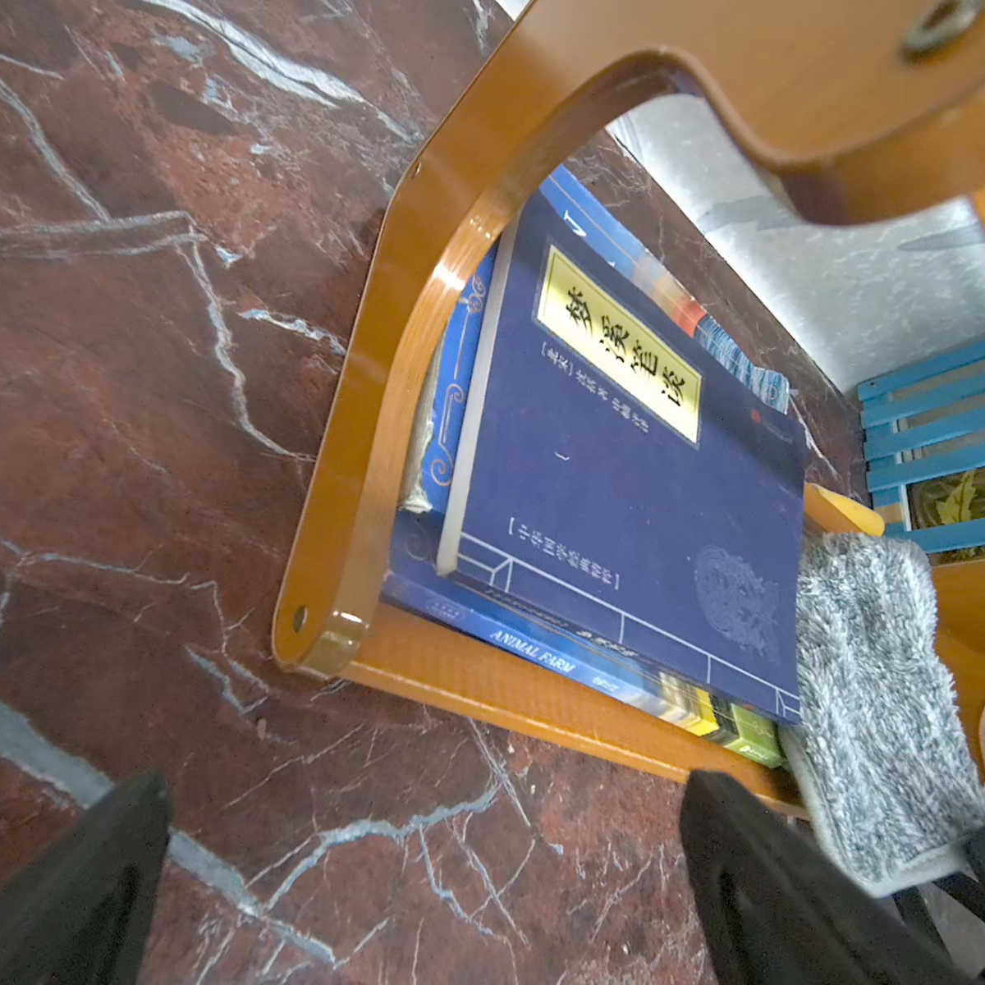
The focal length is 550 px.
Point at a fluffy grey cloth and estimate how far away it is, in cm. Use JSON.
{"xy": [879, 753], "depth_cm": 22.9}
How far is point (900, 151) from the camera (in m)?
0.06
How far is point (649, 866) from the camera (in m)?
0.22
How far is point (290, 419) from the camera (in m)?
0.18
